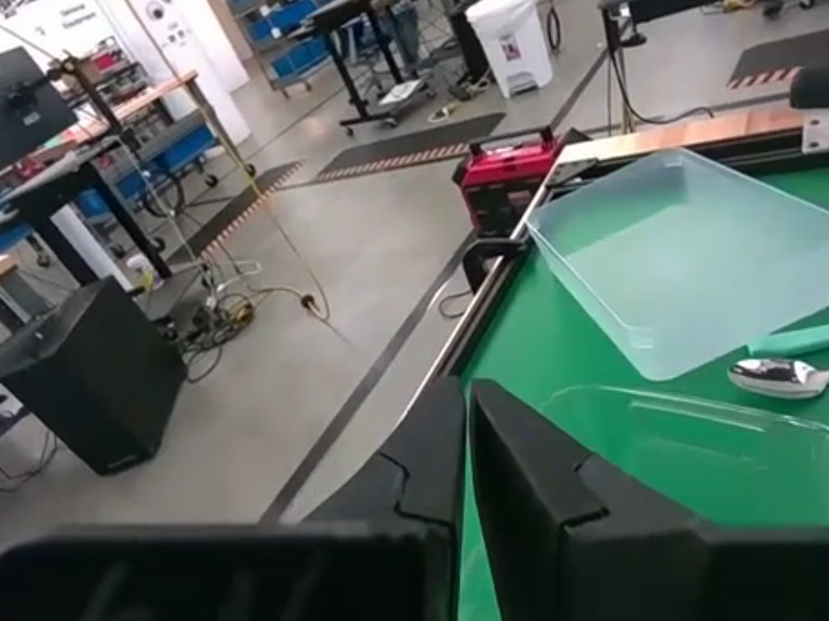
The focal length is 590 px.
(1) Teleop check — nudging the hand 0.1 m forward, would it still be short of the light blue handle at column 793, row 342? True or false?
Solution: true
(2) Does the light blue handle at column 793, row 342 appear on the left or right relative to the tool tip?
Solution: For the light blue handle at column 793, row 342, it's right.
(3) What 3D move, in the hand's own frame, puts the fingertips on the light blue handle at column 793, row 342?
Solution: The gripper should go 0.276 m right, 0.125 m down and 0.308 m forward.
